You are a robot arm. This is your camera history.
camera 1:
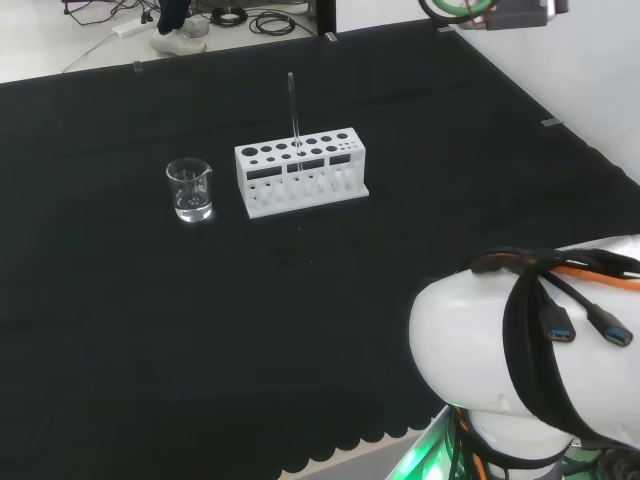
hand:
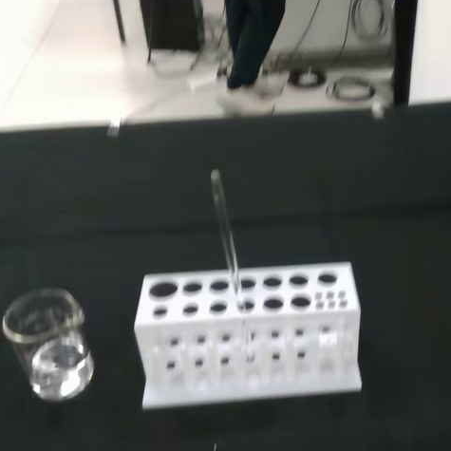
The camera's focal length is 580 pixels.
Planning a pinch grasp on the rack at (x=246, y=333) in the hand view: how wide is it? about 13.8 centimeters
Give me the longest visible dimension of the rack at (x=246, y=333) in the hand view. about 22.8 centimeters
